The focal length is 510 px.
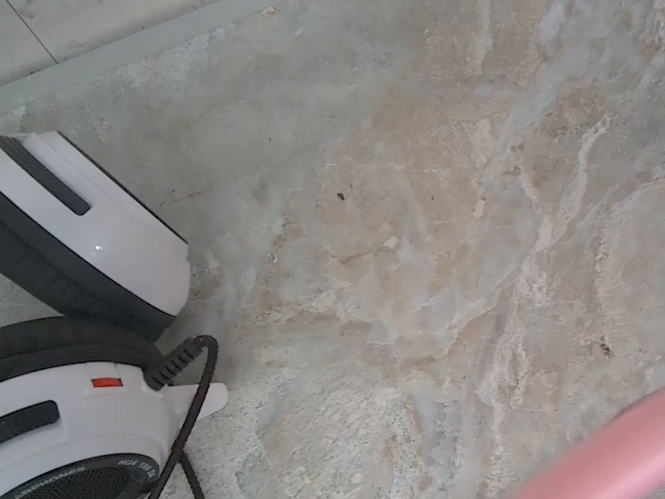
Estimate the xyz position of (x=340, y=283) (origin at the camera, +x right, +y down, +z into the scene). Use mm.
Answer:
(5, 19, 287)

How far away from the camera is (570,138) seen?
0.302 metres

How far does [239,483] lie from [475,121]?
23.3cm

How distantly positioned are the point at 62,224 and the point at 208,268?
96mm

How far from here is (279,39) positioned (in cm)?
35.4

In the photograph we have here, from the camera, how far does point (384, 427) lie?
253 mm

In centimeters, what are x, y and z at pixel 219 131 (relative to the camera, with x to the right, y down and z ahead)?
(-6.5, -6.2, 33.4)

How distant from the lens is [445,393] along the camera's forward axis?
0.255 metres

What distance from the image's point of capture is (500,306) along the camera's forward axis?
269mm

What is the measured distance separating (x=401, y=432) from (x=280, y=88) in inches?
8.16

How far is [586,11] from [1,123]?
36.4cm

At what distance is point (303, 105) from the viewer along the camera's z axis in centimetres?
33.4

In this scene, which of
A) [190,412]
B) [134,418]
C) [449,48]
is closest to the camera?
[134,418]

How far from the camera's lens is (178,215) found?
316mm

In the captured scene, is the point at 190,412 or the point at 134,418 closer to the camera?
the point at 134,418

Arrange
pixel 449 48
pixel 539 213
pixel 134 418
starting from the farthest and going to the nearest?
pixel 449 48, pixel 539 213, pixel 134 418

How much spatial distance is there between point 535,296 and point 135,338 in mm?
198

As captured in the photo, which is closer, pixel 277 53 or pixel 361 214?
pixel 361 214

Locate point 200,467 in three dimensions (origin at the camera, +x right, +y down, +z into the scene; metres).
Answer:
(-0.067, 0.105, 0.259)

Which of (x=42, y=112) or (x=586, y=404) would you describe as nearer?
(x=586, y=404)

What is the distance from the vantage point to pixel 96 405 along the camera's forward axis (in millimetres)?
196

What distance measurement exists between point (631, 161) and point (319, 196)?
18.4 cm

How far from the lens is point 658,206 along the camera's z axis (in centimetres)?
27.9
